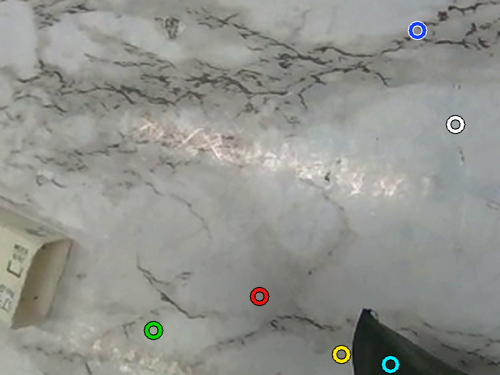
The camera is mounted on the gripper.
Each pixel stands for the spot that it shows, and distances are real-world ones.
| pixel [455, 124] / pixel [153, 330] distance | 0.11 meters |
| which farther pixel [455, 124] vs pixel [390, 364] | pixel [455, 124] |
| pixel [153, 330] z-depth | 0.20 meters |
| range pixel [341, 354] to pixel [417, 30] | 0.09 meters |
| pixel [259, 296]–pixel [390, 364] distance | 0.07 meters |
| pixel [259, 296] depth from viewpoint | 0.19 meters |
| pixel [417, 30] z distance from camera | 0.18 meters |
